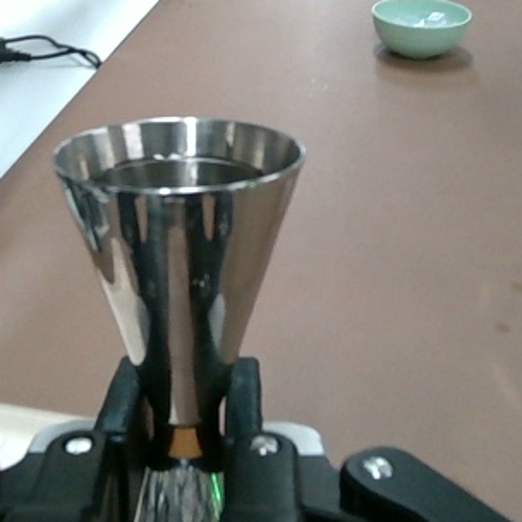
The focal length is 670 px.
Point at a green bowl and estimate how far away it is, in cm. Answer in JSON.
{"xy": [431, 35], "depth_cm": 87.1}
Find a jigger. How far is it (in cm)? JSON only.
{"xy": [179, 198], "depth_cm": 10.3}
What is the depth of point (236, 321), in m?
0.124
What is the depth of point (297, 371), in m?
0.445
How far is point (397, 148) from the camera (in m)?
0.704
